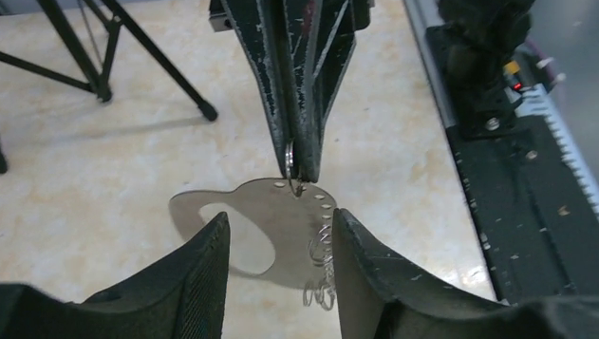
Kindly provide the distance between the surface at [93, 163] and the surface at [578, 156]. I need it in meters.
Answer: That's roughly 0.557 meters.
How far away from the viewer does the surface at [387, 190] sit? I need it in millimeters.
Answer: About 449 millimeters from the camera.
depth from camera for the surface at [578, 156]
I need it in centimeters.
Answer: The depth is 45.4 centimeters.
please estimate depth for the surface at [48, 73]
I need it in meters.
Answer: 0.478 meters.
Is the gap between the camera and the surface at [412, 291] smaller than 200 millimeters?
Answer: Yes
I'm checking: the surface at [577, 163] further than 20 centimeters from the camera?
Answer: Yes
